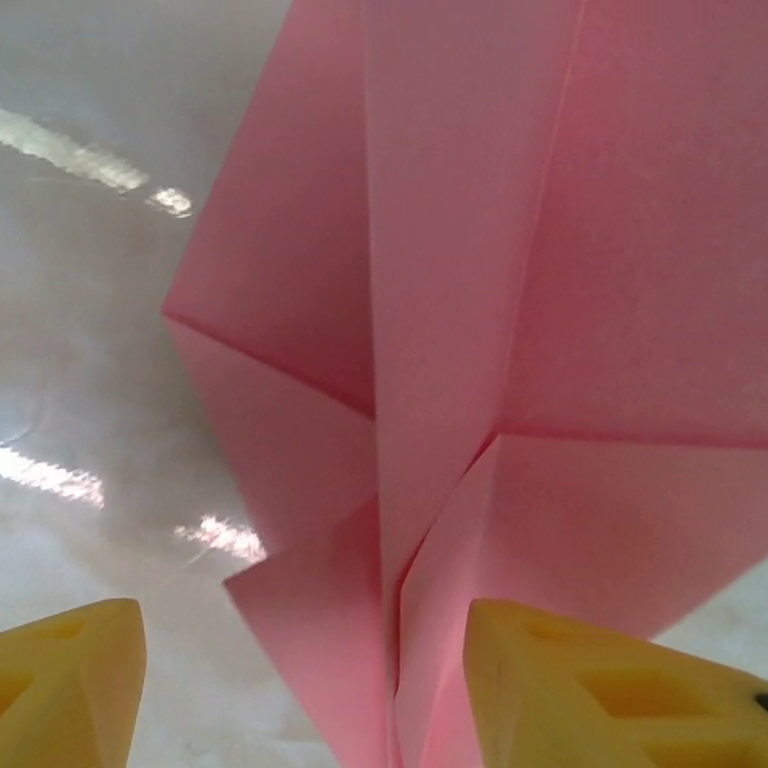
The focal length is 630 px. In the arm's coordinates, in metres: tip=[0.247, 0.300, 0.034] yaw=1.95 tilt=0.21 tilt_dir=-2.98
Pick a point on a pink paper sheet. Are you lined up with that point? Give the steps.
Pink paper sheet: pixel (578, 263)
Spot straight below the gripper: (302, 580)
Error right in the picture ≈ 0.045 m
Error up in the picture ≈ 0.052 m
Picture right, in the arm's axes = (cos(yaw), sin(yaw)) = (cos(1.95), sin(1.95)) = (-0.370, 0.929)
Picture up, in the arm's axes = (-sin(yaw), cos(yaw)) = (-0.929, -0.370)
Move = error right × picture right + error up × picture up = 0.045 × (-0.370, 0.929) + 0.052 × (-0.929, -0.370) = (-0.065, 0.023) m
New position = tip + move = (0.247, 0.300) + (-0.065, 0.023) = (0.182, 0.323) m
Length of the move = √((-0.065)² + 0.023²) = 0.069 m
Lined up (within 0.02 m)? 0.069 ≥ 0.02, so no
